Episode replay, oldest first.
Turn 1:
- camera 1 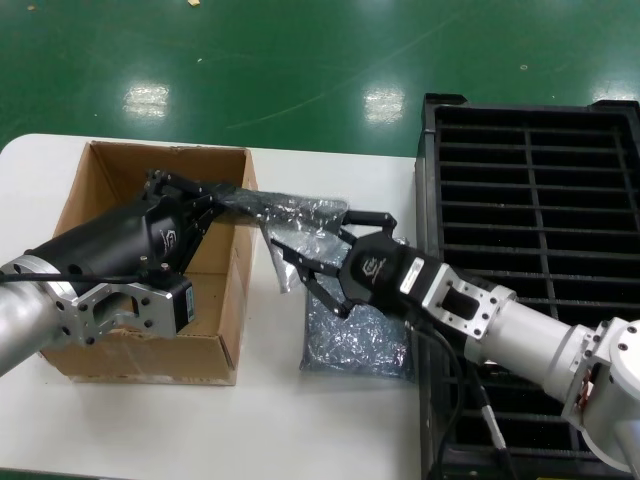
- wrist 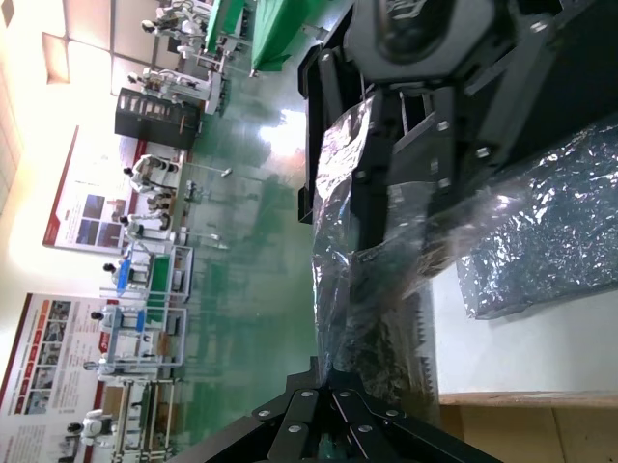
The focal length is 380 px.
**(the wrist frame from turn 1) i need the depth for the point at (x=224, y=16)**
about 4.75 m

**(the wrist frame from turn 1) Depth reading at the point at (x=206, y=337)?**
about 5.23 m

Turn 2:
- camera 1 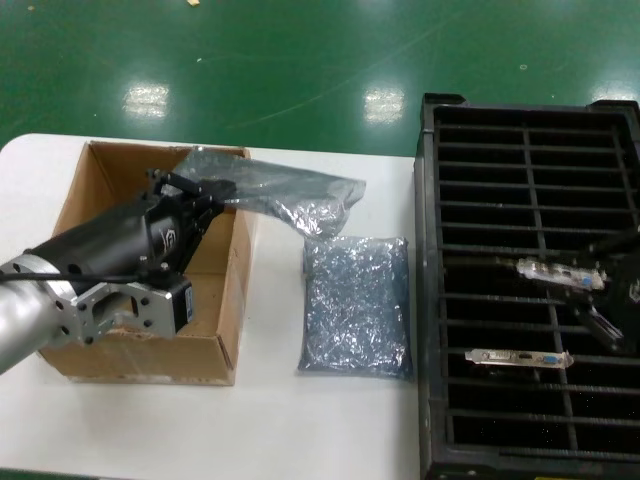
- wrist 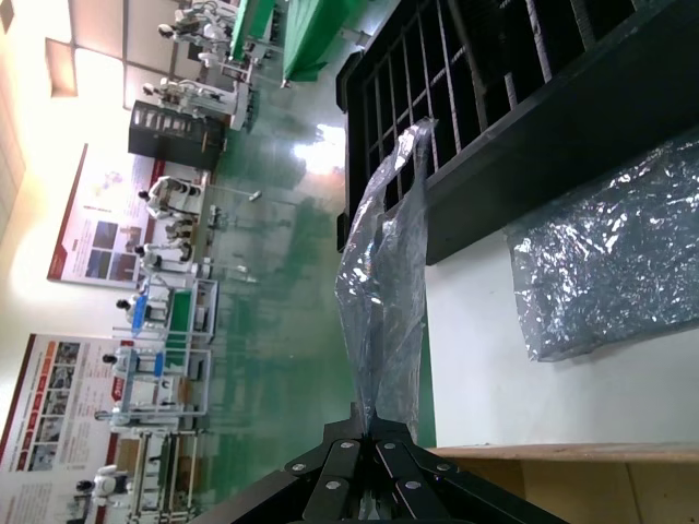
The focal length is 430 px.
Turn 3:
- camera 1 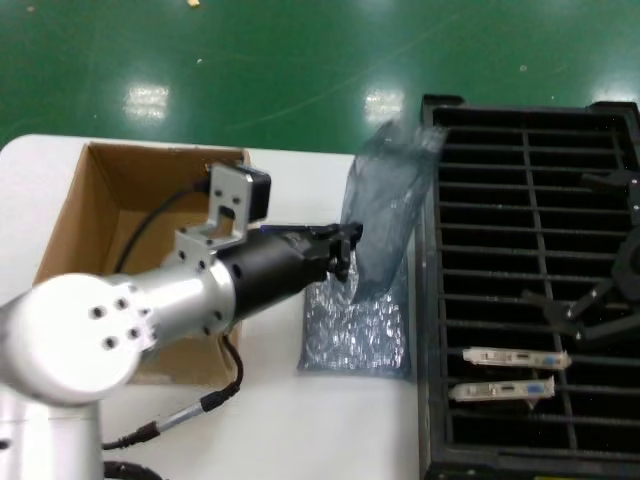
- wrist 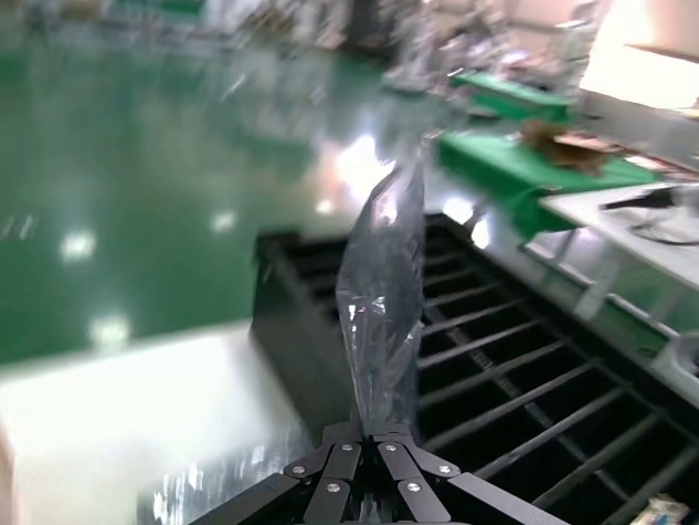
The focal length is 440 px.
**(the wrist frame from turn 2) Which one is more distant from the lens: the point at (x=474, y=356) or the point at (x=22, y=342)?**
the point at (x=22, y=342)

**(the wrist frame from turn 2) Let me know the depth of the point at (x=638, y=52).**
about 0.29 m

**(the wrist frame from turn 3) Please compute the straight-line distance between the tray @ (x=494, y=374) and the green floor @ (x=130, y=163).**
about 3.03 m

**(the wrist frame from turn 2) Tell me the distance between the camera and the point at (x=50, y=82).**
about 7.17 m

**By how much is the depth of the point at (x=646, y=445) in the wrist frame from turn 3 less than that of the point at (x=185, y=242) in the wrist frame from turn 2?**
4.40 m

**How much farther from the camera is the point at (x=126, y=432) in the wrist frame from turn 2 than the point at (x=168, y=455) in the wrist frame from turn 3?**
5.71 m

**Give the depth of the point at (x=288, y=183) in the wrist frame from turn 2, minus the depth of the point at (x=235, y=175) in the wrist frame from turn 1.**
-0.75 m

